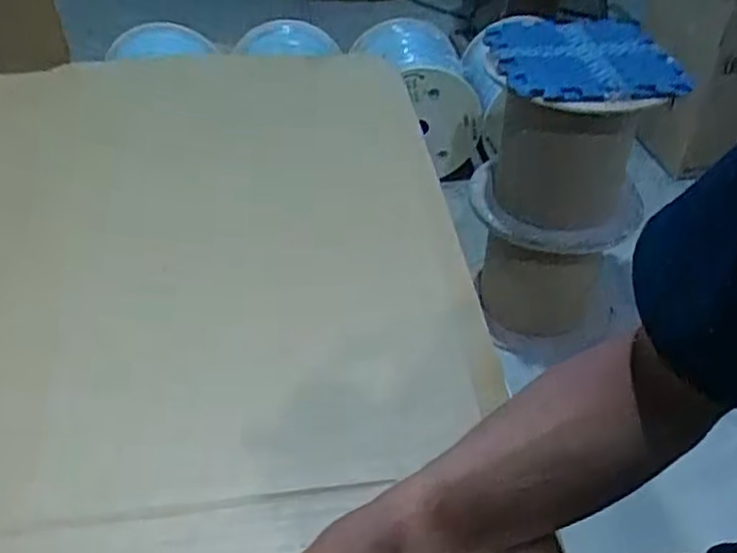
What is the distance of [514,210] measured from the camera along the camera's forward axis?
1363mm

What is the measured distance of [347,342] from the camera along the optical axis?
21.10 inches

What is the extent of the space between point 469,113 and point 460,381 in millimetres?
1527

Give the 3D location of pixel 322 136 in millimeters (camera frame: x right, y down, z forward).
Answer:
(-70, -216, 1085)

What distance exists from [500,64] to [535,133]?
0.143 m

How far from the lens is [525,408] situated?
415 mm

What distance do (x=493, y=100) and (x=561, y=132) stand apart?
2.201ft

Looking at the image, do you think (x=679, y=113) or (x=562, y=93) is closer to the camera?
(x=562, y=93)

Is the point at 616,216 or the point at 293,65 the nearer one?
the point at 293,65

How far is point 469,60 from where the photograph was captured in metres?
1.973

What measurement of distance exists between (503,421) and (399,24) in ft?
6.124

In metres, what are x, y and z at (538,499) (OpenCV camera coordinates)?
(0.093, 0.122, 0.384)

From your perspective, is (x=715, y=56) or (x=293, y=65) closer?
(x=293, y=65)

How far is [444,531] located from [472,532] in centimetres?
2.0

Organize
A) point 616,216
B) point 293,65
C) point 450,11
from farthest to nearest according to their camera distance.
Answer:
point 450,11
point 616,216
point 293,65

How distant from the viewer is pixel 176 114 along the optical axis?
0.973 m

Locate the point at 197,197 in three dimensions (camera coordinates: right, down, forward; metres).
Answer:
(-0.279, -0.128, 1.157)

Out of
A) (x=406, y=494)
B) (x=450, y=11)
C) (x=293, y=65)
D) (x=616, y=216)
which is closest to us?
(x=406, y=494)

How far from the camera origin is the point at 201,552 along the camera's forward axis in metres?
0.416

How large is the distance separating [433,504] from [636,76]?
1083 millimetres

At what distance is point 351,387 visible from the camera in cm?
50.7

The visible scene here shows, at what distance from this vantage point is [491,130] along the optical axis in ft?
6.059

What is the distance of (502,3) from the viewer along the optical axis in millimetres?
2572
